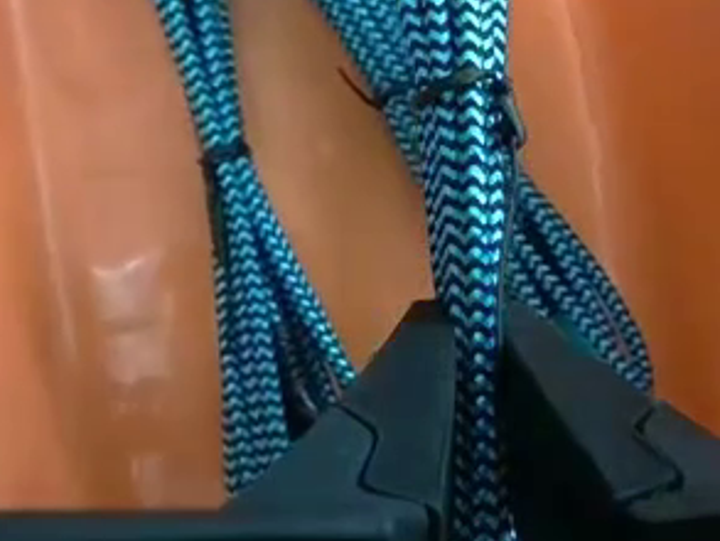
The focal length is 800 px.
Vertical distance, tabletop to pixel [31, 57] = 0 millimeters
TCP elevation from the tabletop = 46 millimeters
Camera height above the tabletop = 154 millimeters
